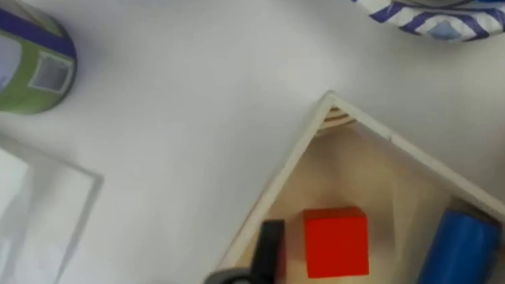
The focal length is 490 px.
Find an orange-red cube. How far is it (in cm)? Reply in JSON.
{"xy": [336, 244], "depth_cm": 23.7}
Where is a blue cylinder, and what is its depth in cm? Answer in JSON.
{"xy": [453, 271], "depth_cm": 24.5}
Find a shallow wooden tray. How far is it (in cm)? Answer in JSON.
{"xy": [294, 158], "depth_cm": 19.8}
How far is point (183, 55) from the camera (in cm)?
24.9
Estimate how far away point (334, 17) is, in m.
0.255
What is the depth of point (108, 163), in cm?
25.0
